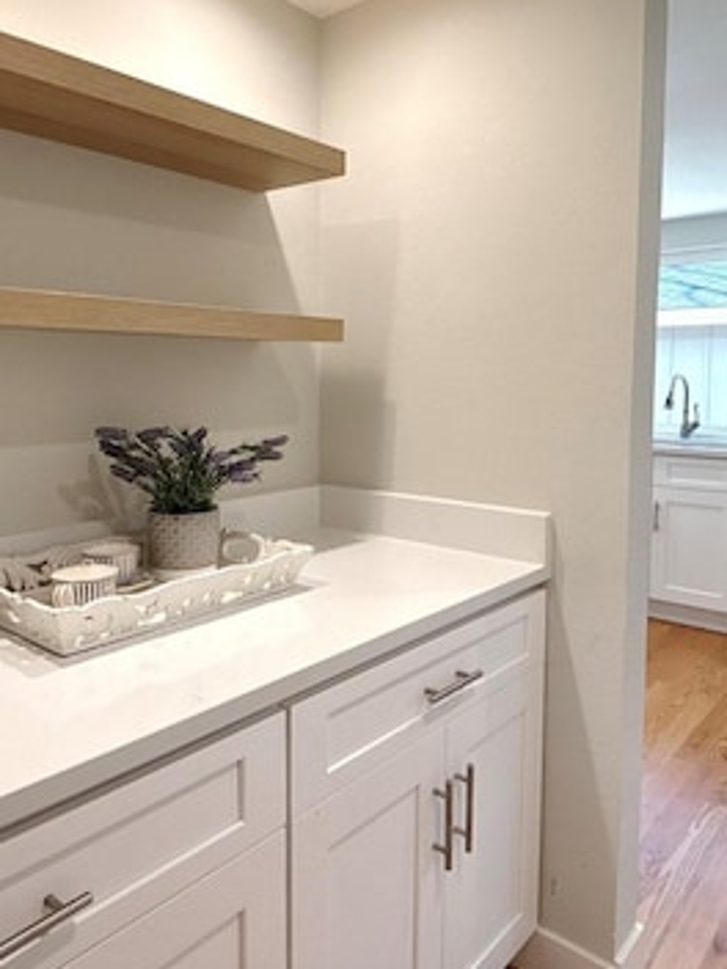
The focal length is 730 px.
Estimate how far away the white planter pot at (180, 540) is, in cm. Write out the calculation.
Opposite edges: (147, 540), (221, 540)
Actual size ≈ 13.8 cm
Apparent size = 221 - 147 = 74 px
Distance from the camera = focal length × actual size / apparent size = 730 × 13.8 / 74 = 136.1 cm
